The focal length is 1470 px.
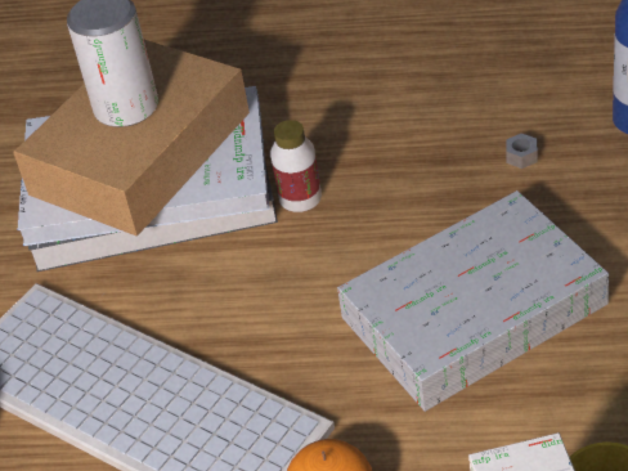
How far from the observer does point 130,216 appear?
1.426m

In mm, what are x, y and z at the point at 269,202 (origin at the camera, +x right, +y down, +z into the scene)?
(-45, -33, 1497)

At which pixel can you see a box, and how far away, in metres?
(472, 299), 1.351 metres

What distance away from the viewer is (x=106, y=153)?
144.4 cm

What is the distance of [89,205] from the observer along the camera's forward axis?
1454 mm

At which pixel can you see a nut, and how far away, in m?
[521, 144], 1.543 m

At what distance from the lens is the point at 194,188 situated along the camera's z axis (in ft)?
4.871

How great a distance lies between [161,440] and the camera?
51.98 inches

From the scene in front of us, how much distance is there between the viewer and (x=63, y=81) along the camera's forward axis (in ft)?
5.653

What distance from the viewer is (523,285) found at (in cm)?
135.6

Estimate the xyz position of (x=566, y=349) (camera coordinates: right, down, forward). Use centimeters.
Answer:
(23.4, 10.5, 135.4)

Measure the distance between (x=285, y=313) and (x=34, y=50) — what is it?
0.548 metres

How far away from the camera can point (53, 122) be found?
1487 mm

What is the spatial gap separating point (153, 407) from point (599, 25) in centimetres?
70.5
